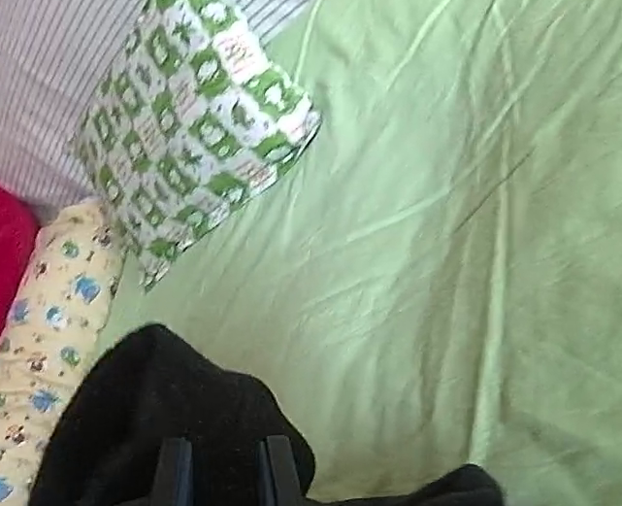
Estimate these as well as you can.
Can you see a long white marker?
No
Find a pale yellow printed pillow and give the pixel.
x=38, y=378
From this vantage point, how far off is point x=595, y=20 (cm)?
Estimated at 25.2 cm.
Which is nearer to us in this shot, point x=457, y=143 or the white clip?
This photo doesn't show any white clip.
